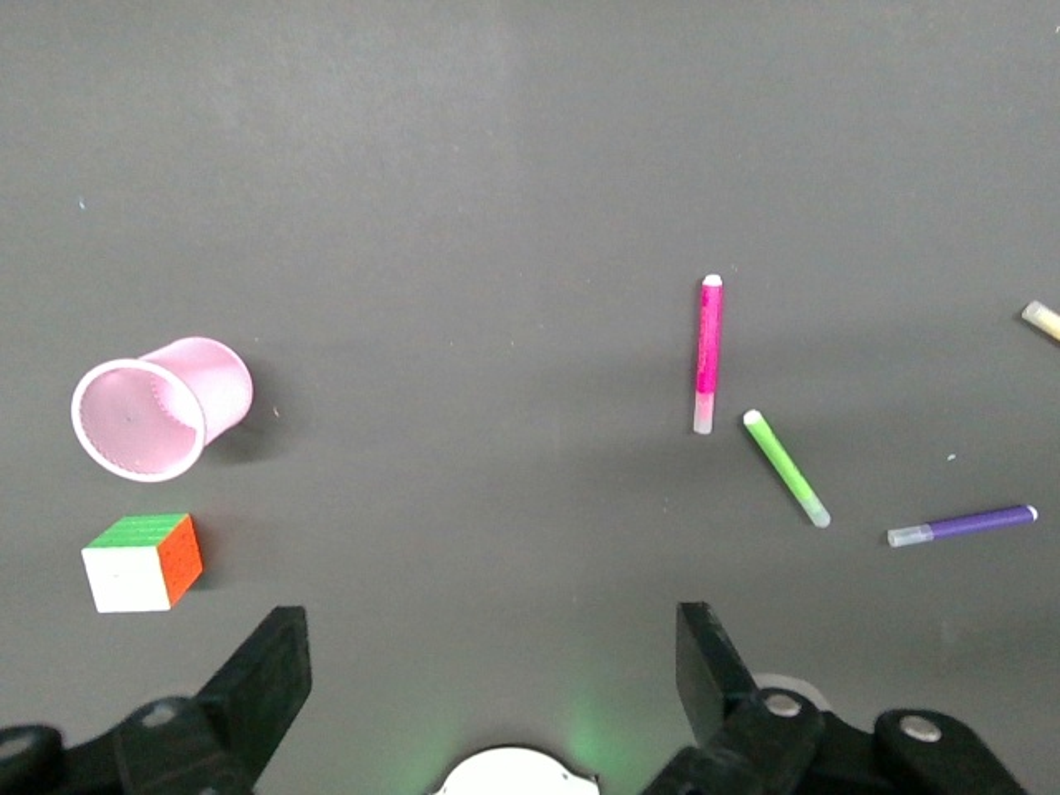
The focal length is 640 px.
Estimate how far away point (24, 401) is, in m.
0.536
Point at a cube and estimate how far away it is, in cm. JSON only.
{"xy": [143, 560], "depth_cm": 51.7}
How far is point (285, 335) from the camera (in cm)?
52.3
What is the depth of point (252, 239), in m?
0.499
